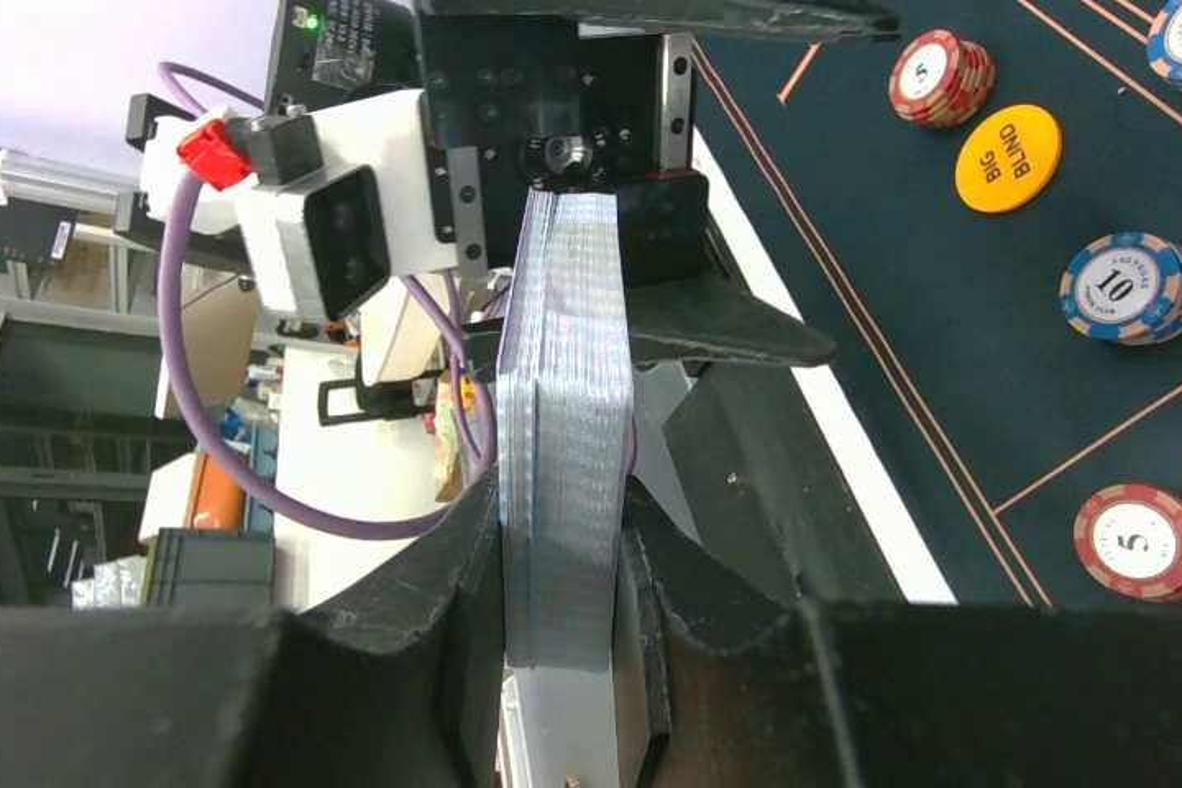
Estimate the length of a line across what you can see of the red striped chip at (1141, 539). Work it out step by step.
Actual size ≈ 4.0 cm
Edge pixels: (1099, 582), (1181, 501)
Size in the image = √((1181 − 1099)² + (582 − 501)²) = 115 px
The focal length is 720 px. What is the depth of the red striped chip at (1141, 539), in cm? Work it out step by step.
Depth = focal length × actual size ÷ size in the image = 720 × 4.0 ÷ 115 = 25.0 cm
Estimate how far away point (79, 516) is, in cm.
286.3
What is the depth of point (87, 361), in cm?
298.1
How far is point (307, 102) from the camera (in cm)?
26.2
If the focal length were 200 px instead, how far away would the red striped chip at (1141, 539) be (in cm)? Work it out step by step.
Depth = focal length × actual size ÷ size in the image = 200 × 4.0 ÷ 115 = 7.0 cm
